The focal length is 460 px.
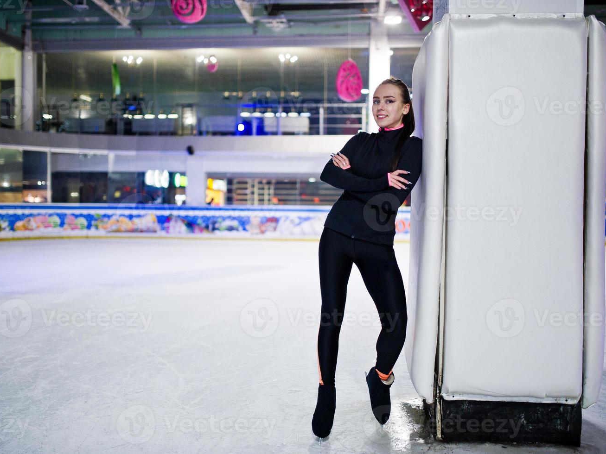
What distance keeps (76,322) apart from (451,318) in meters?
2.78

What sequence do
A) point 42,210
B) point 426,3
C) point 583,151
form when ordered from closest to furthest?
point 583,151
point 426,3
point 42,210

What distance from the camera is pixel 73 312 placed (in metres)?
3.66

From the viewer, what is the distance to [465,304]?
1.64 meters

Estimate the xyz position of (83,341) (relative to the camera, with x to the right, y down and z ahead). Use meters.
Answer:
(-1.38, 0.72, 2.89)

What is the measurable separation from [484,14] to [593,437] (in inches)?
62.4

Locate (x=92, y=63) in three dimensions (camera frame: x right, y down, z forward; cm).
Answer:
(-655, -510, 1430)

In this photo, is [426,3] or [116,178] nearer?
[426,3]

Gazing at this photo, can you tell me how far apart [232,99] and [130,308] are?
1242cm

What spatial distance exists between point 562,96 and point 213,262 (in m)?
5.86

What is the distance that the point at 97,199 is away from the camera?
14356 mm

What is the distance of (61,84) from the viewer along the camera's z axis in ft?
49.6

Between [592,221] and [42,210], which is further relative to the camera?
[42,210]

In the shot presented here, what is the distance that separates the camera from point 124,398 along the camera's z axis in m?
2.02

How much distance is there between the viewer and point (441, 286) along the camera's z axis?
173 centimetres

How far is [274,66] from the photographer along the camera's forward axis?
1426 cm

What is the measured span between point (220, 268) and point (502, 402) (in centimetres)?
492

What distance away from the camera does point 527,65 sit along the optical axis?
62.7 inches

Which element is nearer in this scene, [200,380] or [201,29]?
[200,380]

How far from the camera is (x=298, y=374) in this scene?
7.77 ft

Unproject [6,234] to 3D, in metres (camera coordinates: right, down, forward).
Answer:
(-6.59, 0.16, 10.14)

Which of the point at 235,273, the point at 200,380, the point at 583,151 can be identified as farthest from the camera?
the point at 235,273

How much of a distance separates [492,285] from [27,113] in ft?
46.9
